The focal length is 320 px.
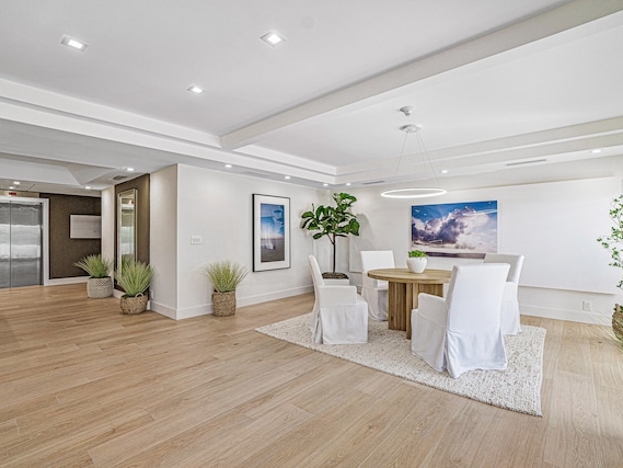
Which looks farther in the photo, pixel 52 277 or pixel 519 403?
pixel 52 277

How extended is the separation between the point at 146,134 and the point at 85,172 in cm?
392

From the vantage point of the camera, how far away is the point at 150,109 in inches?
137

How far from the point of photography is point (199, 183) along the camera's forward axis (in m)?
5.26

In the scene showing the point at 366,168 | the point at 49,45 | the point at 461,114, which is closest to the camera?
the point at 49,45

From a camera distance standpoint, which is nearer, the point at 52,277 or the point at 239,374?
the point at 239,374

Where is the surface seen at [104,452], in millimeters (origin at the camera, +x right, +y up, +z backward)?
(-1239, -1307, -1967)

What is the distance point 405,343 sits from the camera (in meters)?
3.76

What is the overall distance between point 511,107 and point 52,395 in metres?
5.04

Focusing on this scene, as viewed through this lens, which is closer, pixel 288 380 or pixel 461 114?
pixel 288 380

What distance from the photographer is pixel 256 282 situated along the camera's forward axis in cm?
614

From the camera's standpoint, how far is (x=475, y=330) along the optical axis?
3.02m

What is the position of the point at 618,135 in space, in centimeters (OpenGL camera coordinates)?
(372, 120, -382)

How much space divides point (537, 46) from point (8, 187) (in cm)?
1015

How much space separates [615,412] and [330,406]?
6.79ft

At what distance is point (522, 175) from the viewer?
5.18m

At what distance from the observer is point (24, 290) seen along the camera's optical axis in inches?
297

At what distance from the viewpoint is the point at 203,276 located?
5314 millimetres

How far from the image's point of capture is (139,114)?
143 inches

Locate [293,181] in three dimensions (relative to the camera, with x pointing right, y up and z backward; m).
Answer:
(-0.35, 1.05, -6.48)

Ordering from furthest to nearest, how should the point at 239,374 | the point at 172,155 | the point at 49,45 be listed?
the point at 172,155 > the point at 239,374 > the point at 49,45

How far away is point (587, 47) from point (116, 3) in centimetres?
315

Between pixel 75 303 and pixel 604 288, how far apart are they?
29.0 feet
